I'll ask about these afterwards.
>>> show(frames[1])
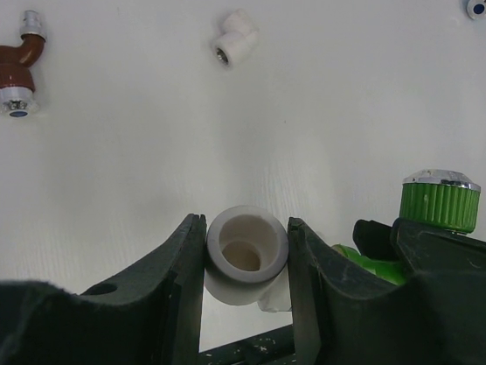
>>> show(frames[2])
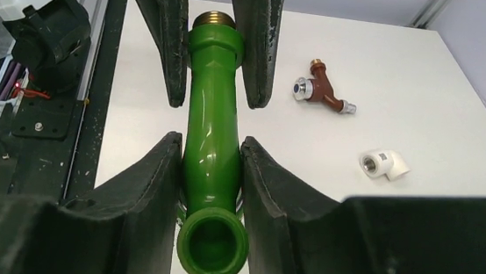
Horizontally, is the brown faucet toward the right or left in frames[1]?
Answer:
left
